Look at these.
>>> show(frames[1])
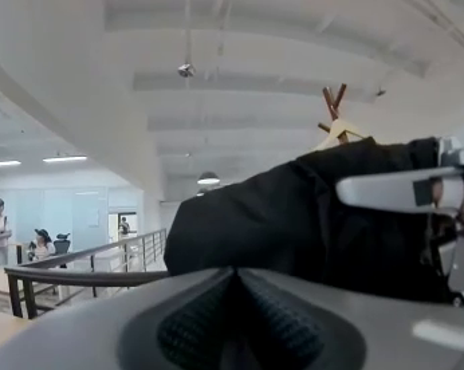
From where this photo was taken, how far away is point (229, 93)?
About 400 centimetres.

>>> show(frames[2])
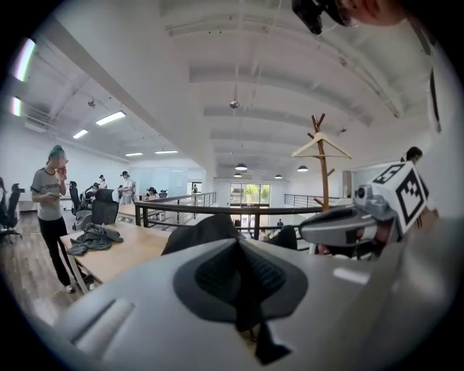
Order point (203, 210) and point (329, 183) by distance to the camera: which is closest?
Point (203, 210).

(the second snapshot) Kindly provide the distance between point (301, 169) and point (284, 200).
About 316 centimetres.

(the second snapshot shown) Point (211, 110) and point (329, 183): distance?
About 651 centimetres.

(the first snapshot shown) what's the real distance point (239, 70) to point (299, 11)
About 152 centimetres.

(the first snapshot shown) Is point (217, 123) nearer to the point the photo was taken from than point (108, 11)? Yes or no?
No.

